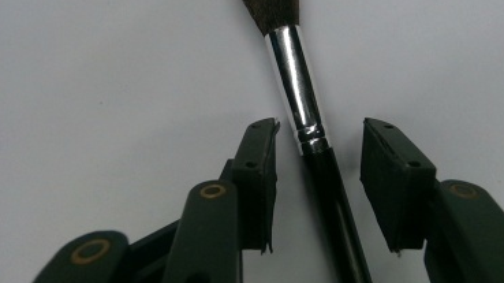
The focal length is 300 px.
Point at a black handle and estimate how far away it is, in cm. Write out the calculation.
Location: (331, 200)
Edge pixels: (324, 226), (352, 218)
Apparent size = √((352 − 324)² + (226 − 218)²) = 29 px
Actual size ≈ 1.0 cm
Distance = focal length × actual size / apparent size = 300 × 1.0 / 29 = 10.3 cm
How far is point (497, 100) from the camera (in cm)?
11.3
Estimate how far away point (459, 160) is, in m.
0.11
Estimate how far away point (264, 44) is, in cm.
11.8
